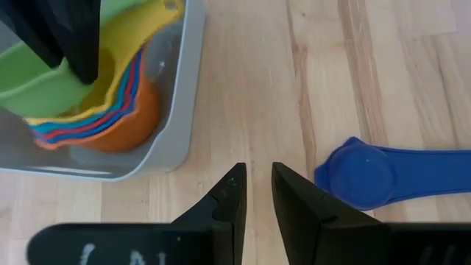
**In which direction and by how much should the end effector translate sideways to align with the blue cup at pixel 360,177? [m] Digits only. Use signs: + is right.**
+0.079

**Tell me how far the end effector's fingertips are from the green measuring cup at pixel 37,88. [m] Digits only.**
0.125

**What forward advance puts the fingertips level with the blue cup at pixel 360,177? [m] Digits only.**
0.054

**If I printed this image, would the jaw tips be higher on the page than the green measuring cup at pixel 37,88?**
no

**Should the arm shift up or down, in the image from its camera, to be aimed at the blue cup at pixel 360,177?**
down

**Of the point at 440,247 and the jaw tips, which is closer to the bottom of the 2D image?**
the point at 440,247

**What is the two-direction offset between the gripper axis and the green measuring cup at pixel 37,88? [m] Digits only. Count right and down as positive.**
-0.116, -0.036

